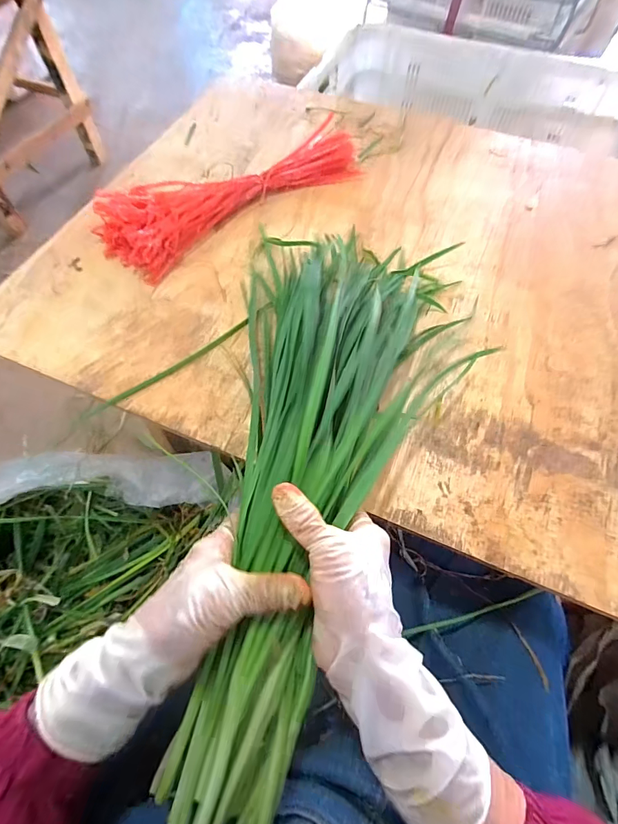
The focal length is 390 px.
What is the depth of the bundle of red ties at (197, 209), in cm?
48.9
